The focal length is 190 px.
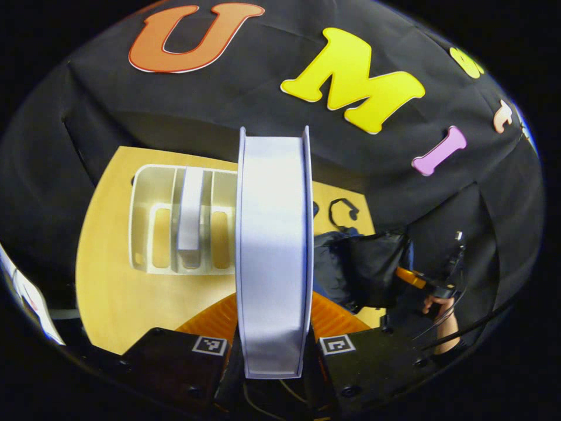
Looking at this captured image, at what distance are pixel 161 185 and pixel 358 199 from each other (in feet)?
2.727

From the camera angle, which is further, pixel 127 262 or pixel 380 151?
pixel 380 151

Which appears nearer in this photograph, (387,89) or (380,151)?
(387,89)

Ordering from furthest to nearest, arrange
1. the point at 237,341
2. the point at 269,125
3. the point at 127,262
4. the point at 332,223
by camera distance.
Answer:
the point at 332,223 → the point at 269,125 → the point at 127,262 → the point at 237,341

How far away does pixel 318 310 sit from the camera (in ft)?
0.332

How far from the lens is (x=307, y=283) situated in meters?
0.093

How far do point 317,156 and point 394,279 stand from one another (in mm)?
501

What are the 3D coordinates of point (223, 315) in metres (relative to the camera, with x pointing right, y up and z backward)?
(-0.035, -0.074, -0.094)

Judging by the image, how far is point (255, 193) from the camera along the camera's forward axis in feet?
0.331

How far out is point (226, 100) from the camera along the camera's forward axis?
0.380 meters

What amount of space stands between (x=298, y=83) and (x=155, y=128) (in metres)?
0.425

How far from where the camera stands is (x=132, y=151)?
17.52 inches

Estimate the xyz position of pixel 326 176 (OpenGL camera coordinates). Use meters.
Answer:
(0.183, 0.155, -0.711)

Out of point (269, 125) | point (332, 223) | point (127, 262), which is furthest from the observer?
point (332, 223)

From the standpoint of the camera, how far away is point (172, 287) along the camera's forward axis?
1.138 feet

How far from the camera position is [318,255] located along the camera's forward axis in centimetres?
53.5

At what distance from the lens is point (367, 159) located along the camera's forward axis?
1.981 feet

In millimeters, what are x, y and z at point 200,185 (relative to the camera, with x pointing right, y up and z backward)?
(-122, 45, -262)

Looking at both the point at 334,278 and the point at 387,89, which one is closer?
the point at 387,89

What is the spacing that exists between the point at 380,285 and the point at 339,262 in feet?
0.541

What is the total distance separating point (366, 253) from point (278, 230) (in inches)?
18.61

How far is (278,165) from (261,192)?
0.071ft

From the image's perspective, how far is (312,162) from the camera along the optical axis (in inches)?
24.96
